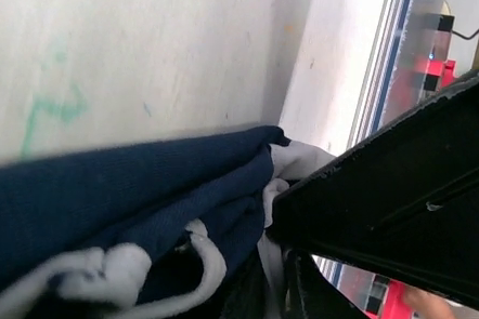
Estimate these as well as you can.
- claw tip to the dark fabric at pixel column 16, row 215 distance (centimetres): 9.9
